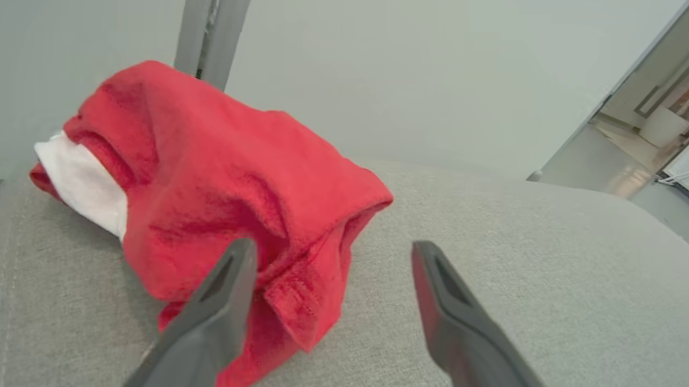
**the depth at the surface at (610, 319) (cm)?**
Approx. 36.9 centimeters.

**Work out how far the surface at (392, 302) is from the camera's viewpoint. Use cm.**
Approx. 26.6 centimeters.

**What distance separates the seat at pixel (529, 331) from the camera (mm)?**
Approx. 303 millimeters.

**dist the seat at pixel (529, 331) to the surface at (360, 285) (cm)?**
Approx. 14.1 centimeters.

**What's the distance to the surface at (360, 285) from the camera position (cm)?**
Approx. 26.6 centimeters.

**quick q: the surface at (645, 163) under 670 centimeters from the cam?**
Yes.

